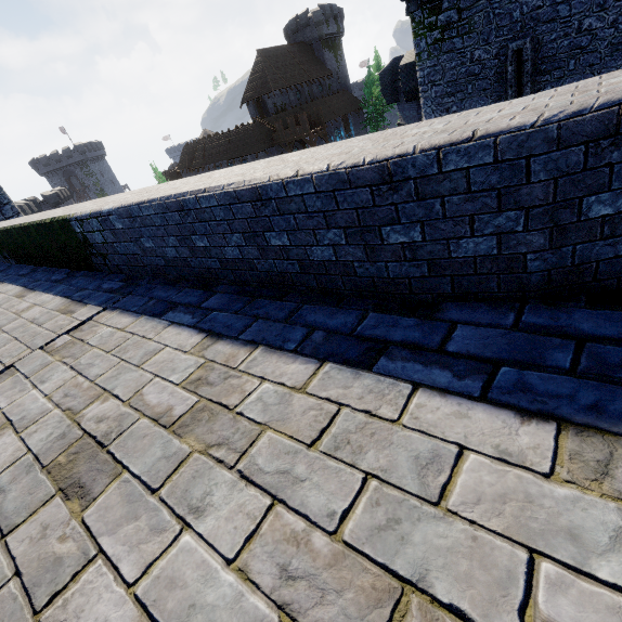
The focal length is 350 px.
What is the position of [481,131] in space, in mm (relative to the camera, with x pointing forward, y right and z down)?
(1752, 875, -916)

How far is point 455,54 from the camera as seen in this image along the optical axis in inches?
553

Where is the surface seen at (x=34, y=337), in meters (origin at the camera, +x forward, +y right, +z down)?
(4.31, -3.35, 0.32)

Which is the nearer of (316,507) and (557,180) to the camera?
(316,507)

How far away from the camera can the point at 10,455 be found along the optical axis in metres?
2.44

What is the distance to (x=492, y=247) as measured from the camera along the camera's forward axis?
2018 millimetres

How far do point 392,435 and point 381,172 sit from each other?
4.82 ft

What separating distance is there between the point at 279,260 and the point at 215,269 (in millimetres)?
1053

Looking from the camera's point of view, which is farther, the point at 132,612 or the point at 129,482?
the point at 129,482

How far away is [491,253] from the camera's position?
2.04 metres

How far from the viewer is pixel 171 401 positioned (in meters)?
2.39

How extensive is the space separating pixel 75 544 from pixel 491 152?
9.19 ft

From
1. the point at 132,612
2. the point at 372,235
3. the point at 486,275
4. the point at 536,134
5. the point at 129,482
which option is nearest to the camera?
the point at 132,612

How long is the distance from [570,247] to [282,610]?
2.19 metres

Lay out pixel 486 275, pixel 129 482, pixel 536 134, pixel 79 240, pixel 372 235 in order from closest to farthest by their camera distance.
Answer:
pixel 536 134
pixel 129 482
pixel 486 275
pixel 372 235
pixel 79 240

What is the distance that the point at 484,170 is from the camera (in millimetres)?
1808

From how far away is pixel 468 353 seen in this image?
1.91m

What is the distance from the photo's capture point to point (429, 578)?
3.68 feet

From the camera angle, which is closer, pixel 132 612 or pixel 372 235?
pixel 132 612

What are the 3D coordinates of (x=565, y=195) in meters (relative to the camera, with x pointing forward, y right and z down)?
(1.75, 1.31, -0.59)

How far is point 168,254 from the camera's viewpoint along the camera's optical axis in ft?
13.9

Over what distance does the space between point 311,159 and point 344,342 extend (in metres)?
1.42

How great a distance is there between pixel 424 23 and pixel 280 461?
18.2 m
